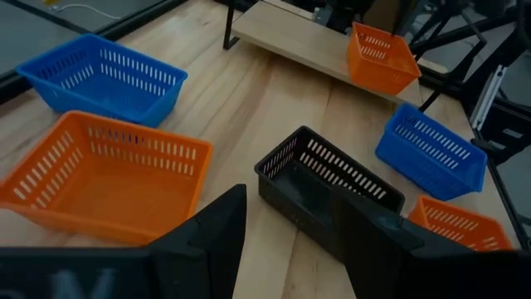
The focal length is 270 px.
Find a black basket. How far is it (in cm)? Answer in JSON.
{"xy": [307, 165], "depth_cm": 38.1}
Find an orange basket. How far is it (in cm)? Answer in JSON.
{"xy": [105, 183], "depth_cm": 29.3}
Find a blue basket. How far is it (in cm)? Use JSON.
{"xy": [423, 141], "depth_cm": 47.9}
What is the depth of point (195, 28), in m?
0.568
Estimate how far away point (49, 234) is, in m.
0.247
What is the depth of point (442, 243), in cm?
6.1
